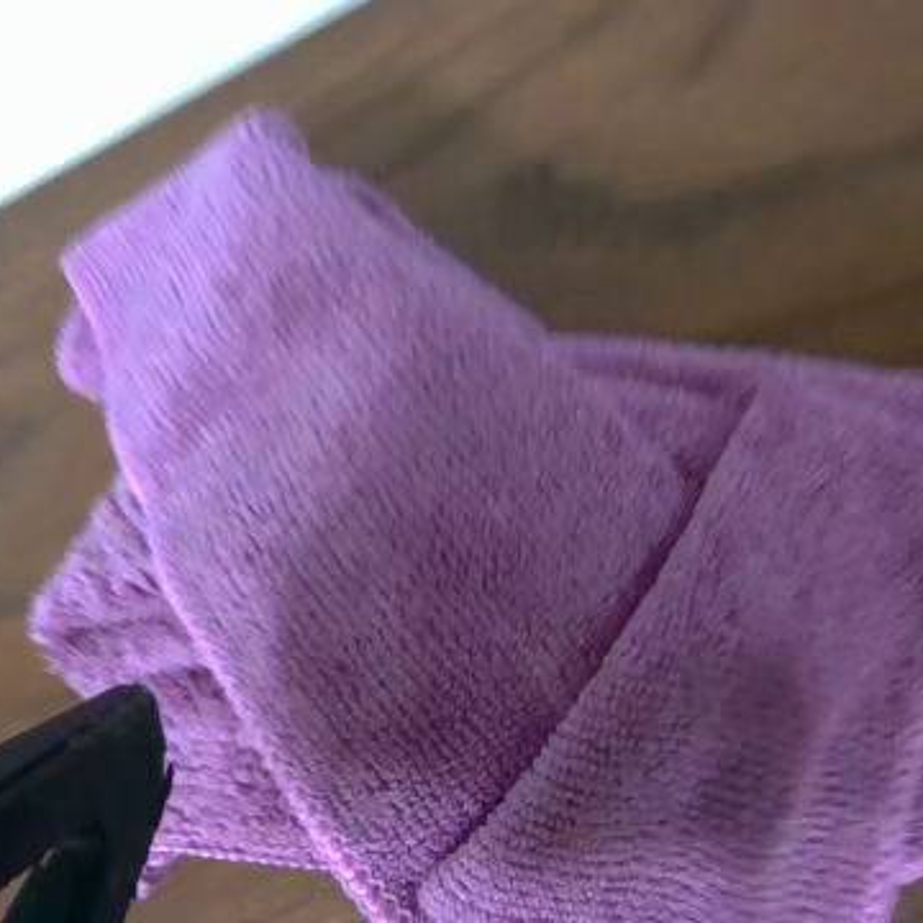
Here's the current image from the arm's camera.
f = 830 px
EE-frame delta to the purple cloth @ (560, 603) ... 0.2 centimeters right, then 0.1 centimeters up, then 3.0 centimeters forward
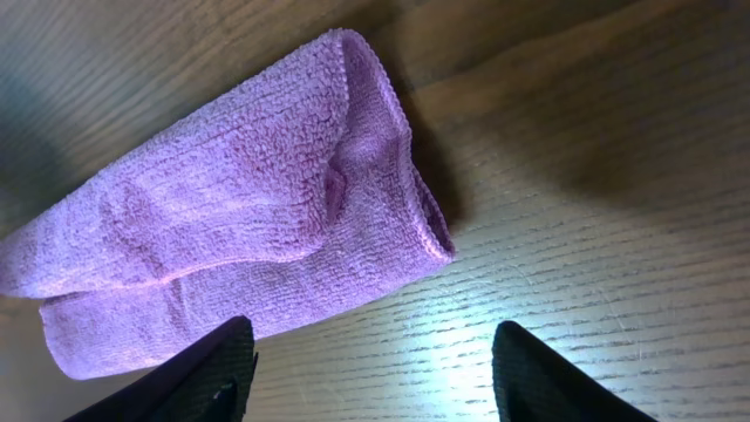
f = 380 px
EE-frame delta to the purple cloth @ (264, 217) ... 4.3 centimeters left, then 0.5 centimeters up, then 6.5 centimeters forward
